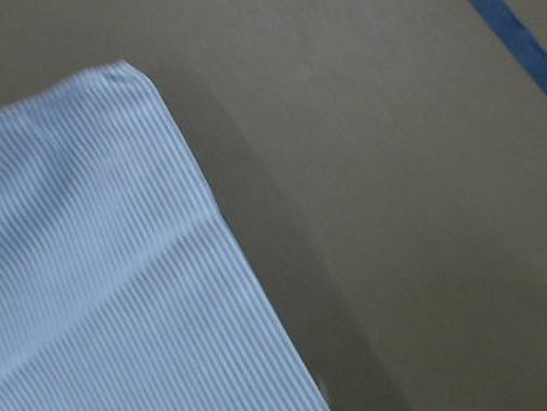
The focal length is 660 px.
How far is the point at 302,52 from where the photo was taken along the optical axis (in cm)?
25.1

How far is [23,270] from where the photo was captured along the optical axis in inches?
9.83

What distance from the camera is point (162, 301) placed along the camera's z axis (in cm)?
23.6

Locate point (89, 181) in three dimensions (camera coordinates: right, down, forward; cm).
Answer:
(-6.8, -0.9, 24.8)

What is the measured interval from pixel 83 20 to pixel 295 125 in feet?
0.322

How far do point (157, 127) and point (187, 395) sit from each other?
0.098 metres

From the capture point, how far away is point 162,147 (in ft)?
0.808

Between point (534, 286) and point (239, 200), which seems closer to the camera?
point (534, 286)

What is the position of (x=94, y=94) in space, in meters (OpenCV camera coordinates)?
(-0.067, -0.042, 0.253)

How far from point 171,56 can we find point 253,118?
0.042 meters

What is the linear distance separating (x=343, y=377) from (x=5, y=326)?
0.128 metres

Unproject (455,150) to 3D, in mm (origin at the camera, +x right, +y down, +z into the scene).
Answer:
(63, -19, 232)

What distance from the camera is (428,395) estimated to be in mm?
218

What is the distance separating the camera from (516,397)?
0.213 meters

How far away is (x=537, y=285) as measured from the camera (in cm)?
21.8

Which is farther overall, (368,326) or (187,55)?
(187,55)

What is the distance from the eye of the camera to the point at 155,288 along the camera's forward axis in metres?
0.237

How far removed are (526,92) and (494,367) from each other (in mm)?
94

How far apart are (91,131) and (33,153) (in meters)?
0.023

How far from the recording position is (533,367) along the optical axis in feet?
0.701
